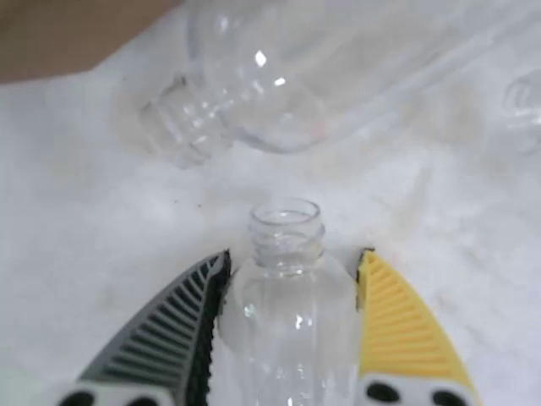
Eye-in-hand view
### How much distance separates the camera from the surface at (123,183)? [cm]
12.3 centimetres

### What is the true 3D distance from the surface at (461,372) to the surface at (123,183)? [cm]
10.6 centimetres

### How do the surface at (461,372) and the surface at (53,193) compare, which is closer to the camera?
the surface at (461,372)

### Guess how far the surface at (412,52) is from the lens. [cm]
10.3 centimetres

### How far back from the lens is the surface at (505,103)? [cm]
10.6 centimetres

